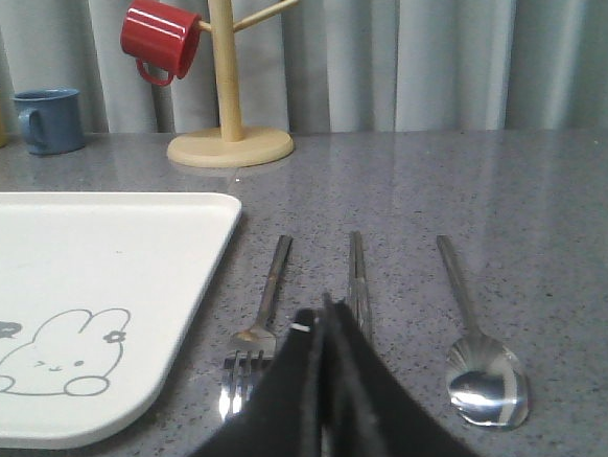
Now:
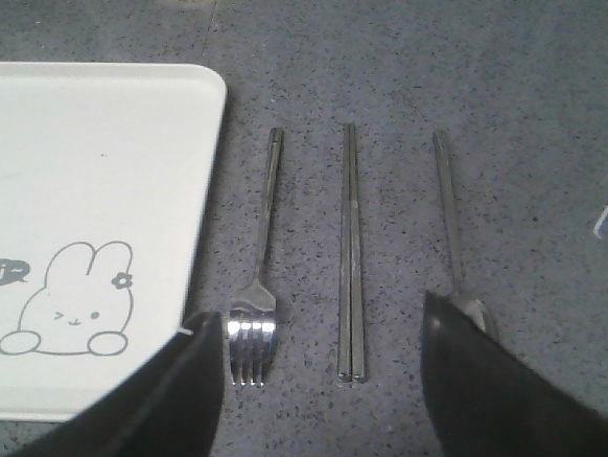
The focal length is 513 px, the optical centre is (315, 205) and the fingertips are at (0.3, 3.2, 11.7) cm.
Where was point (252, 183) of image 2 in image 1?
[259, 270]
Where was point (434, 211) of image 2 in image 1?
[443, 289]
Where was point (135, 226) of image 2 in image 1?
[137, 298]
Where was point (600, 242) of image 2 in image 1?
out of view
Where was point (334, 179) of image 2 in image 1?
[341, 267]
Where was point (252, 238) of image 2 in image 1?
[255, 308]
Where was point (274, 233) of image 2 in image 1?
[279, 304]
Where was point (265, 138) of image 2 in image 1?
[275, 242]
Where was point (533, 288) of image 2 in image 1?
[558, 345]
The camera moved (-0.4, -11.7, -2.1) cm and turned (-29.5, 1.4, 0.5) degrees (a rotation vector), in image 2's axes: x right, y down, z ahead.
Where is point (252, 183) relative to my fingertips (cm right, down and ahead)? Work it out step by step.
Same point in image 1: (259, 270)
Lens distortion: small
Corrected for the turn = (259, 270) rotated by (29.5, -1.4, -0.5) degrees = (241, -5)
Disparity in y = -5 − 183 = -188 px
Pixels from centre = -5 − 205 = -210 px
Depth = (focal length × move down − pixels from centre × move ahead) ÷ disparity = (513 × (-11.7) − (-210) × (-2.1)) ÷ (-188) = (-6002.1 − 441) ÷ (-188) = -6443.1 ÷ (-188) = 34.3 cm
Right of the camera = (x − centre x) × depth ÷ focal length = (252 − 315) × 34.3 ÷ 513 = -4.2 cm
Down from the camera = (y − centre y) × depth ÷ focal length = (183 − 205) × 34.3 ÷ 513 = -1.5 cm
Offset = (right, down, depth) − fingertips = (-4.2, -1.5, 34.3) − (0.3, 3.2, 11.7) = (-4.5, -4.7, 22.6) cm
If I closed now, would that point be between the fingertips? no
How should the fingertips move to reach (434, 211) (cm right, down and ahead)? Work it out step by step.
Same point in image 1: (443, 289)
Lens distortion: small
Corrected for the turn = (443, 289) rotated by (29.5, -1.4, -0.5) degrees = (435, 15)
Disparity in y = 15 − 211 = -196 px
Pixels from centre = 15 − 205 = -190 px
Depth = (focal length × move down − pixels from centre × move ahead) ÷ disparity = (513 × (-11.7) − (-190) × (-2.1)) ÷ (-196) = (-6002.1 − 399) ÷ (-196) = -6401.1 ÷ (-196) = 32.7 cm
Right of the camera = (x − centre x) × depth ÷ focal length = (434 − 315) × 32.7 ÷ 513 = 7.6 cm
Down from the camera = (y − centre y) × depth ÷ focal length = (211 − 205) × 32.7 ÷ 513 = 0.4 cm
Offset = (right, down, depth) − fingertips = (7.6, 0.4, 32.7) − (0.3, 3.2, 11.7) = (7.3, -2.8, 21.0) cm
If I closed now, would that point be between the fingertips? no
